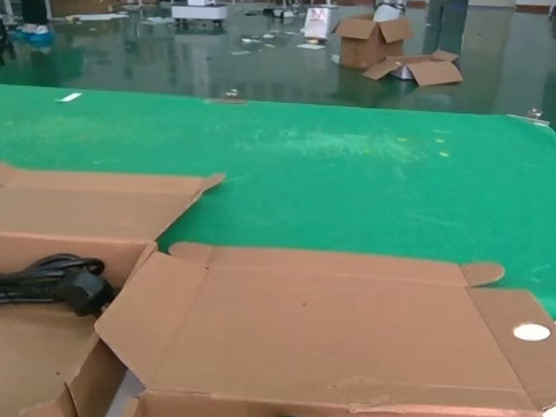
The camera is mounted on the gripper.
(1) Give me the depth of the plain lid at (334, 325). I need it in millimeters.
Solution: 378 mm.
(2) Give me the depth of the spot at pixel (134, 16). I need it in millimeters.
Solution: 5801 mm.
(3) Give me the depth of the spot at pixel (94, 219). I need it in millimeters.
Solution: 518 mm.
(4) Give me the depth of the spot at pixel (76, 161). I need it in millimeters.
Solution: 719 mm.
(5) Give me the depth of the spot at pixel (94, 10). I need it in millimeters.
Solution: 5658 mm.
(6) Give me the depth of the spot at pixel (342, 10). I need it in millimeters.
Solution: 5512 mm.
